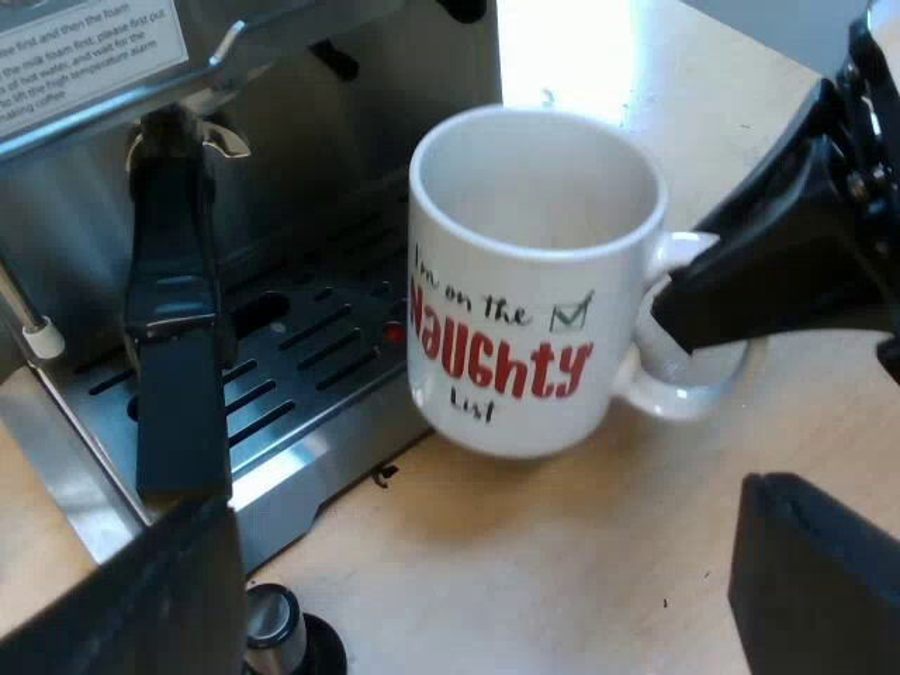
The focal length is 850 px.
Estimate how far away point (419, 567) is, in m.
0.397
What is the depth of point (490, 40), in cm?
47.5
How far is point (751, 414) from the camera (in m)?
0.458
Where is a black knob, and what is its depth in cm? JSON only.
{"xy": [274, 626], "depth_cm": 30.6}
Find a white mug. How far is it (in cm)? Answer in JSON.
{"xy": [529, 281], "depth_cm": 24.6}
